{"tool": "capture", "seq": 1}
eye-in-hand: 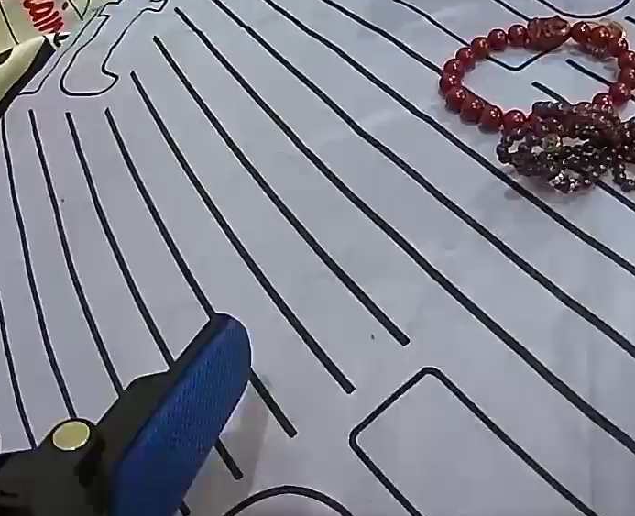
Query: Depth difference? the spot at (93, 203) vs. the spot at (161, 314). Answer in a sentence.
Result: The distance from the camera to the spot at (93, 203) exceeds that to the spot at (161, 314) by 3.7 cm.
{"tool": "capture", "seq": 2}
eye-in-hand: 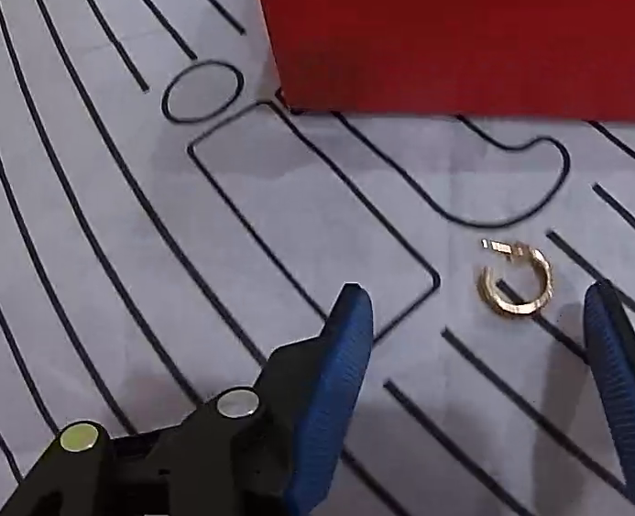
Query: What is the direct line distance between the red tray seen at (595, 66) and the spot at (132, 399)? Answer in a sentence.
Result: Going straight from the red tray seen at (595, 66) to the spot at (132, 399) covers 14.1 cm.
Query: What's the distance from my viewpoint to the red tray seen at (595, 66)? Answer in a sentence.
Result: The camera sees the red tray seen at (595, 66) at a depth of 12.0 cm.
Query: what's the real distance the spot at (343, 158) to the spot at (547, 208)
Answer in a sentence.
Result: The actual distance between the spot at (343, 158) and the spot at (547, 208) is close to 5.6 cm.
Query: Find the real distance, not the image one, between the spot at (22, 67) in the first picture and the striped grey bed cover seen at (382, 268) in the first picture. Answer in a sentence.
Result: The estimated distance from the striped grey bed cover seen at (382, 268) in the first picture to the spot at (22, 67) in the first picture is 29.0 cm.
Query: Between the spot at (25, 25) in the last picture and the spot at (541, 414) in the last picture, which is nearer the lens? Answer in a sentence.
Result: Comparing how far the spot at (541, 414) in the last picture and the spot at (25, 25) in the last picture are from the camera, the nearer is the spot at (541, 414) in the last picture.
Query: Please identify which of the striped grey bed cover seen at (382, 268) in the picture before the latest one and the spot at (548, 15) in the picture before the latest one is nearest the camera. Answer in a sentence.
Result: Of the striped grey bed cover seen at (382, 268) in the picture before the latest one and the spot at (548, 15) in the picture before the latest one, the shallower in depth is the striped grey bed cover seen at (382, 268) in the picture before the latest one.
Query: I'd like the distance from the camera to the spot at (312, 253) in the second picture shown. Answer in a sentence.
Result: The image puts the spot at (312, 253) in the second picture shown at a depth of 14.0 cm.
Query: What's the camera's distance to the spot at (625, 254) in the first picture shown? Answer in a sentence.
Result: Relative to the camera, the spot at (625, 254) in the first picture shown sits at a depth of 13.3 cm.
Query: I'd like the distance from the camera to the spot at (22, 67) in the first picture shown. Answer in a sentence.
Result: The estimated depth of the spot at (22, 67) in the first picture shown from the camera is 31.5 cm.
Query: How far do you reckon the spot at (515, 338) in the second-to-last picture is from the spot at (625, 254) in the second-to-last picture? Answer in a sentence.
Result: The 3D distance between the spot at (515, 338) in the second-to-last picture and the spot at (625, 254) in the second-to-last picture comes to 3.8 cm.
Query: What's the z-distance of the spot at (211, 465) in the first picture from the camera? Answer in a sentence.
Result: Looking through the camera, the spot at (211, 465) in the first picture is about 13.9 cm away.
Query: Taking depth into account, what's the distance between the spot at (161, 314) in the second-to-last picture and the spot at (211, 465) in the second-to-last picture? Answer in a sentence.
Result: A straight line from the spot at (161, 314) in the second-to-last picture to the spot at (211, 465) in the second-to-last picture would be 5.0 cm long.
